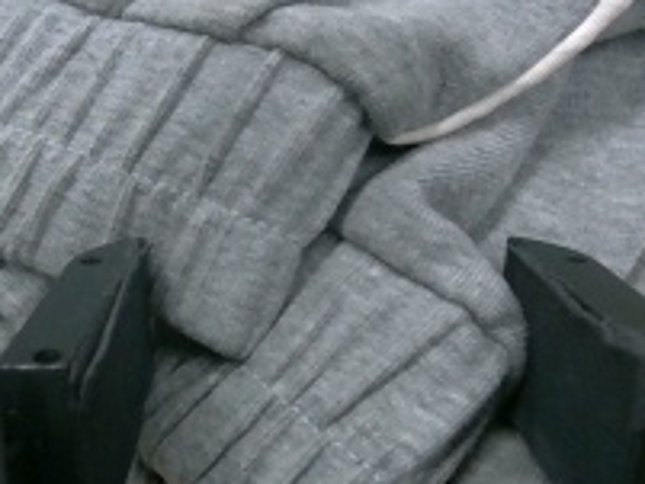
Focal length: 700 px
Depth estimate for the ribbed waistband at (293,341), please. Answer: 8.5 centimetres
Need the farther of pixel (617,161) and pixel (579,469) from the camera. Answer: pixel (617,161)
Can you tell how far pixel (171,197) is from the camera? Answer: 8.9 centimetres
